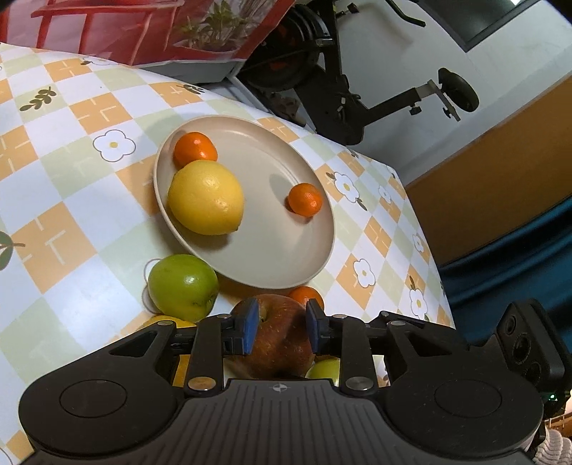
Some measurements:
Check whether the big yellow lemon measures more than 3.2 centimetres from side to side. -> yes
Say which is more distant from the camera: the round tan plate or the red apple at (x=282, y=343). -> The round tan plate is the more distant one.
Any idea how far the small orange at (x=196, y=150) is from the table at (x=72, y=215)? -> Roughly 12 centimetres.
